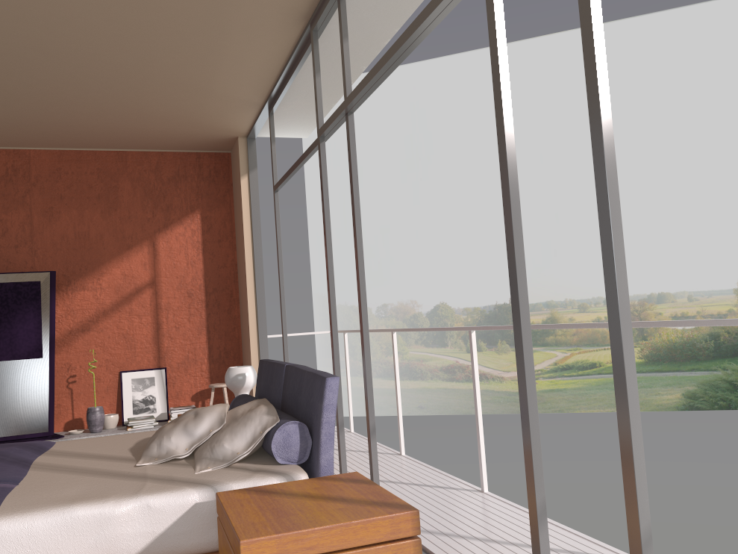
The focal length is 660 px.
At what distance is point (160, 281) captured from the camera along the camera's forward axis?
23.1 ft

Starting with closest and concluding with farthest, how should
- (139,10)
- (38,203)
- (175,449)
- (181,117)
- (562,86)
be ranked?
(175,449)
(139,10)
(181,117)
(38,203)
(562,86)

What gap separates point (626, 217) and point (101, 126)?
18634mm

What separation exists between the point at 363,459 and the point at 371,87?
3011 mm

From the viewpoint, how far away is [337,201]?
24.9 m

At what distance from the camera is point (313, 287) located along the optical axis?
25.2 meters

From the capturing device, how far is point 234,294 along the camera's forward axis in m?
7.29

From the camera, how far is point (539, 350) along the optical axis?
22165 millimetres

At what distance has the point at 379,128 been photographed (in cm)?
2445

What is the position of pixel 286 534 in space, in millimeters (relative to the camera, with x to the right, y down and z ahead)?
(-241, 754, 1941)

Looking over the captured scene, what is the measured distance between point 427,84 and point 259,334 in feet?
62.3

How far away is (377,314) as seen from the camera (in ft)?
79.4

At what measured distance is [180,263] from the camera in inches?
281

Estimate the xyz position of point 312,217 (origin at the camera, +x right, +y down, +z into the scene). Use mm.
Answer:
(-2168, -2266, 25275)

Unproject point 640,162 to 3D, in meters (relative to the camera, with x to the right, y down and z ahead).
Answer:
(8.73, -3.68, 21.29)

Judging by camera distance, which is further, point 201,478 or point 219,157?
point 219,157

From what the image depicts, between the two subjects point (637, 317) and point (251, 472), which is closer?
point (251, 472)

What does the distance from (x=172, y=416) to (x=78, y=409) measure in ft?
3.40

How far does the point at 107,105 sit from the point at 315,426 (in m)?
4.04

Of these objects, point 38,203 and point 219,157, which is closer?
point 38,203

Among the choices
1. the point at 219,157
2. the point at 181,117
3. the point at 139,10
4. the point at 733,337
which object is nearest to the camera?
the point at 139,10

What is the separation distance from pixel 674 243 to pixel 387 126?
10.6m

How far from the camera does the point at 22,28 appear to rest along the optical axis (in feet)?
13.7
